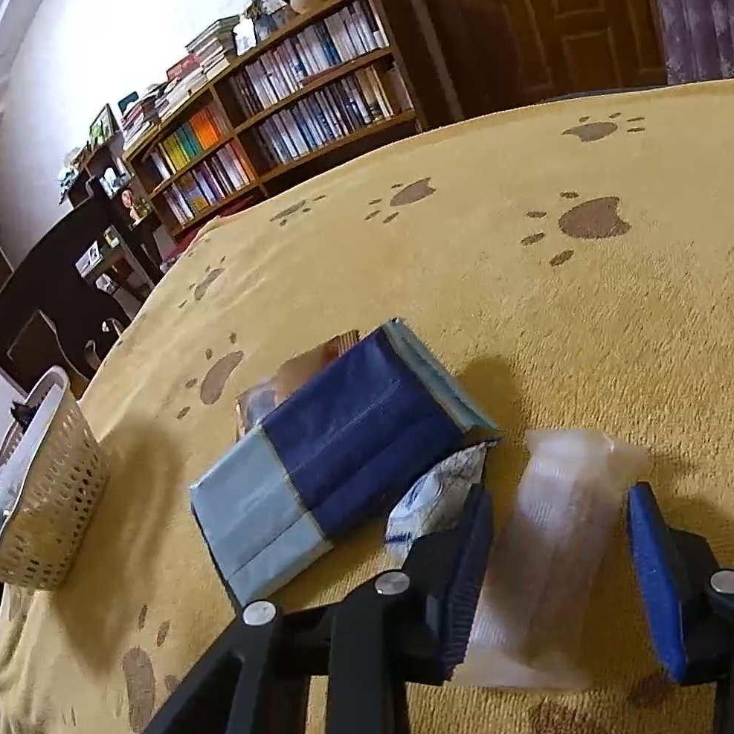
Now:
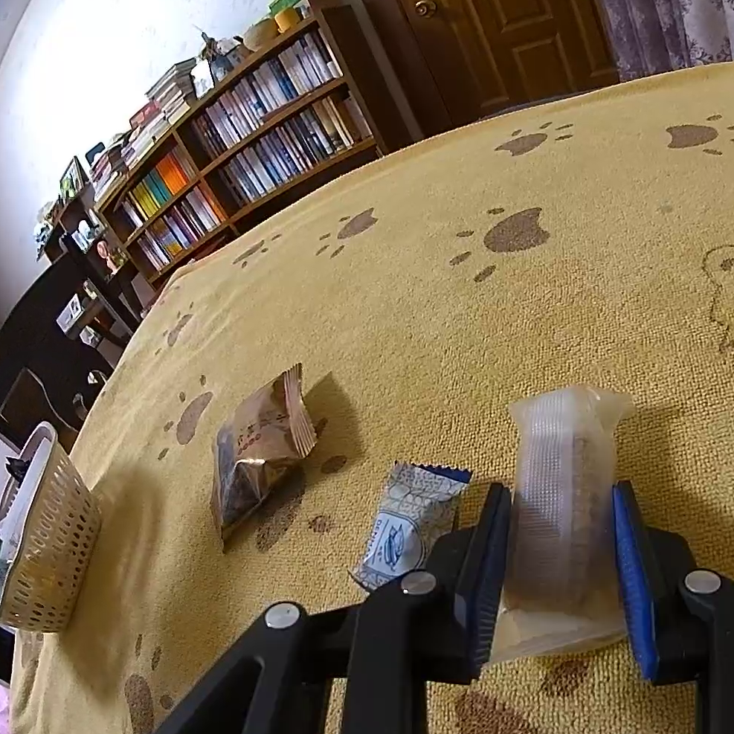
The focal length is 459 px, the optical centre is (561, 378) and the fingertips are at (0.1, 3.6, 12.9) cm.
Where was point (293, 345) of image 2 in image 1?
[342, 310]
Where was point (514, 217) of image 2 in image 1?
[589, 203]
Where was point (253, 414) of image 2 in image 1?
[299, 379]
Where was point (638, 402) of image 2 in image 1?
[732, 409]
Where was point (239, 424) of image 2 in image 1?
[278, 387]
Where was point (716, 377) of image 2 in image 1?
out of view
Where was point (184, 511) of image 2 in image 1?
[204, 476]
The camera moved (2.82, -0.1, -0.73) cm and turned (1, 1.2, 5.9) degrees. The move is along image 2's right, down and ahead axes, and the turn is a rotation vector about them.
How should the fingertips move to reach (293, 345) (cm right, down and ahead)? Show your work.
Same point in image 1: (342, 310)
Lens distortion: too large to triangulate
Depth: about 24.0 cm
Right of the camera: about -16.0 cm
Down from the camera: about -2.0 cm
Offset = (right, down, depth) - fingertips = (-16.0, -2.0, 24.0) - (0.1, 3.6, 12.9) = (-16.1, -5.6, 11.1) cm
Between the fingers? no
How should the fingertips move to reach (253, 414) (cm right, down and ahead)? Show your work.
Same point in image 1: (299, 379)
Lens distortion: too large to triangulate
Depth: about 17.6 cm
Right of the camera: about -14.1 cm
Down from the camera: about 1.7 cm
Offset = (right, down, depth) - fingertips = (-14.1, 1.7, 17.6) - (0.1, 3.6, 12.9) = (-14.2, -1.9, 4.7) cm
Between the fingers? no
